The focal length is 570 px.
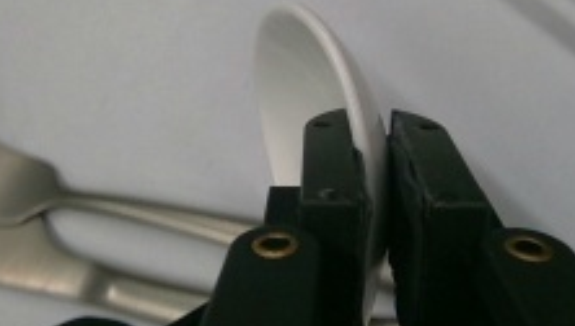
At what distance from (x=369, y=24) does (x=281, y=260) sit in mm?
129

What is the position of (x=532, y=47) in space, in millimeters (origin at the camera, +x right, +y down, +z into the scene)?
(76, -36, 168)

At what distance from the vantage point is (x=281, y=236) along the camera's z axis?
71mm

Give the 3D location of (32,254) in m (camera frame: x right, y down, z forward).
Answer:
(-0.070, 0.025, 0.161)

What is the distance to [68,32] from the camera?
197 mm

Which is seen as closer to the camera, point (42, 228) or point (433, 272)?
point (433, 272)

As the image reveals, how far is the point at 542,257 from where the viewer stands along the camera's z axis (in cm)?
6.6

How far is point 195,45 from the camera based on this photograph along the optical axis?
186 mm

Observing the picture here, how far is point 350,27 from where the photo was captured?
18.0 centimetres

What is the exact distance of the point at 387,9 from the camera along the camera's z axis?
18.1cm

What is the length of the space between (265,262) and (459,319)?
2.7cm

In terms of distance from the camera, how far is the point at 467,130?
16.1cm

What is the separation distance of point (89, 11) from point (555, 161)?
16.1 centimetres

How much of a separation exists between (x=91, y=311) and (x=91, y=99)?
6.7 cm

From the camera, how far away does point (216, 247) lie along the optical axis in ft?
0.521

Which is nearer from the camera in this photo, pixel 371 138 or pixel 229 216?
pixel 371 138

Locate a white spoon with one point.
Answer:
[309,81]

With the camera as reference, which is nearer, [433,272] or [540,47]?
[433,272]
